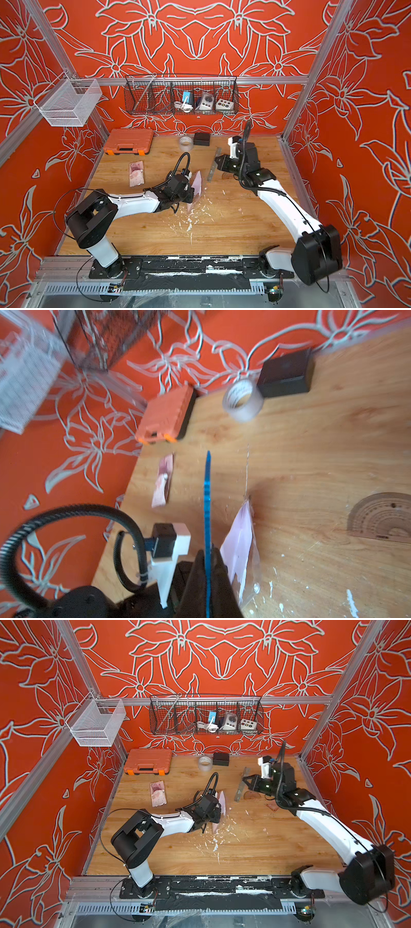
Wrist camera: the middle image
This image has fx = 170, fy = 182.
### What is the distance between the camera and pixel column 407, row 354 (millimeters)? Use a full sentence.
Pixel column 407, row 354 has a depth from the camera of 270 mm.

### Is pixel column 81, row 403 less than 1000 mm out from the lens? Yes or no?
Yes

### how far pixel column 81, row 403 from pixel column 200, row 506
I need it in millimeters. Use a full sentence.
Taking depth into account, pixel column 81, row 403 and pixel column 200, row 506 are 599 mm apart.

### What's the depth to pixel column 392, row 369 (millimeters)? Use a full sentence.
Looking through the camera, pixel column 392, row 369 is about 275 mm away.

### Which is closest to the camera between pixel column 307, row 391 and pixel column 200, row 506? Use a full sentence.
Between pixel column 307, row 391 and pixel column 200, row 506, the one that comes first in depth is pixel column 307, row 391.

### How far off is pixel column 358, row 442 from whoever took this picture (millimeters)? Use a full sentence.
Pixel column 358, row 442 is at a depth of 271 mm.

### Tell me the distance from the viewpoint to pixel column 374, row 364. I need it in millimeters. Use a full sentence.
The distance between the camera and pixel column 374, row 364 comes out to 294 mm.

